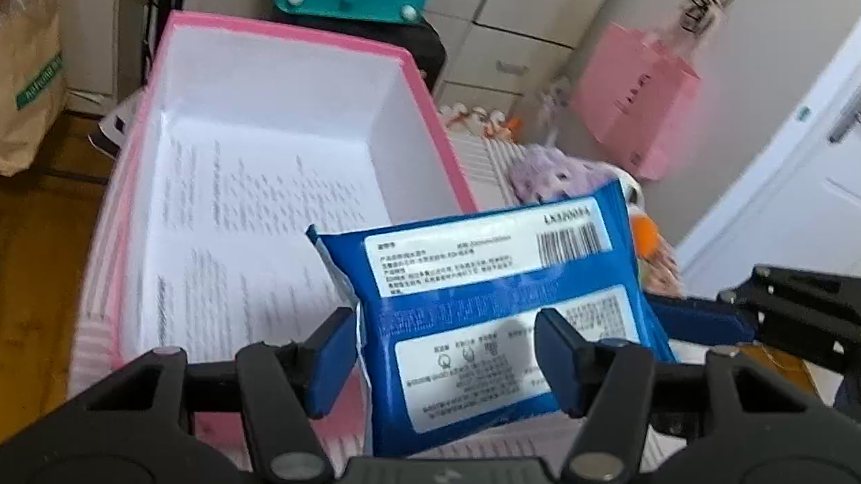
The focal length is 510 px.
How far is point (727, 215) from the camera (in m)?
0.98
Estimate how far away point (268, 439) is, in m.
0.07
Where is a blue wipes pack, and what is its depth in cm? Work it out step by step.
Pixel: (448, 297)
Edges: (468, 216), (526, 418)
Size in the image = √((526 - 468)² + (418 - 216)²) = 210 px
Real size ≈ 6.9 cm
Distance = focal length × real size / size in the image = 510 × 6.9 / 210 = 16.8 cm
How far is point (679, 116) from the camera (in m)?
1.00
